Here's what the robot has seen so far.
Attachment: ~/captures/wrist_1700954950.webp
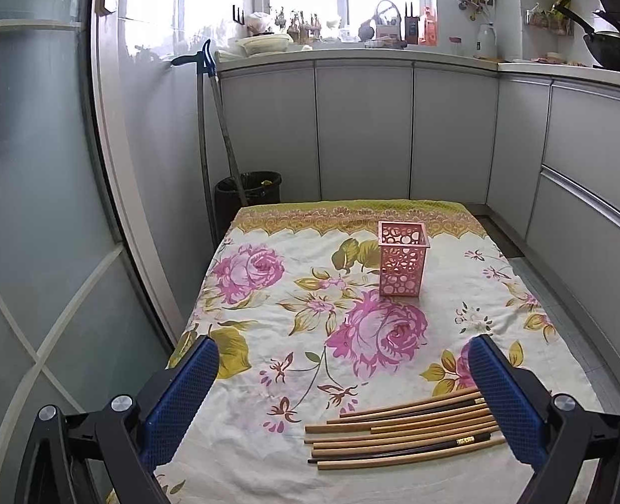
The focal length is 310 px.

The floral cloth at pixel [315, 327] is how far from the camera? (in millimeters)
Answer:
444
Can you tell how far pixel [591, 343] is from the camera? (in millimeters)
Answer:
616
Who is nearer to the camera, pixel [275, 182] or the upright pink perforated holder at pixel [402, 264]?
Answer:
upright pink perforated holder at pixel [402, 264]
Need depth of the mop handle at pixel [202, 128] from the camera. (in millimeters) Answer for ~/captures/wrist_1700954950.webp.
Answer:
812
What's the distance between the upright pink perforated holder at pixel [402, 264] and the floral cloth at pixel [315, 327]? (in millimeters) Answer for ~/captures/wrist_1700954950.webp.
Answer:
161
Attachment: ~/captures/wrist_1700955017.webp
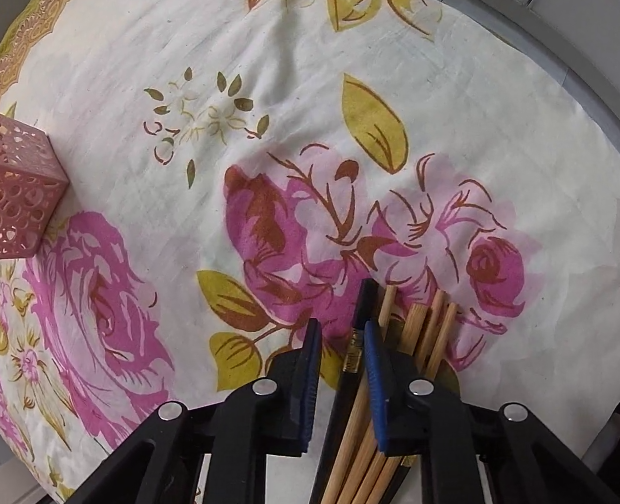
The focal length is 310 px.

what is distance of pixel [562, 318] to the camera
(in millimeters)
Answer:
115
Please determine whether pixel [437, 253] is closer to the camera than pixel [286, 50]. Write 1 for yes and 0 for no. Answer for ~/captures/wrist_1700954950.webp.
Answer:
1
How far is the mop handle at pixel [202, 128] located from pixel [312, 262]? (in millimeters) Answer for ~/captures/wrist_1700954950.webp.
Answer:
545
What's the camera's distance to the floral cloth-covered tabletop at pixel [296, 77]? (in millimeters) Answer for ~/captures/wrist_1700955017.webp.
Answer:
132
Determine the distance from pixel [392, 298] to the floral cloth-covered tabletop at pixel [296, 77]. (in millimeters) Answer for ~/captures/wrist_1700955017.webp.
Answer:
112
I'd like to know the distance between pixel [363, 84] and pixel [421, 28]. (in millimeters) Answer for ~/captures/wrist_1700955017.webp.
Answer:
51
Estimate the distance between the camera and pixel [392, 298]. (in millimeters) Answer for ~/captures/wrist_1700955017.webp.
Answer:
127
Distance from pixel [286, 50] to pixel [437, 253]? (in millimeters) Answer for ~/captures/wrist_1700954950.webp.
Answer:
1274
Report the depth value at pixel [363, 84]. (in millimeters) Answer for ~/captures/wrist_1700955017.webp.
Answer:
128
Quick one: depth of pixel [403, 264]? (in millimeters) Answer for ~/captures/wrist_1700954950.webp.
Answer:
455
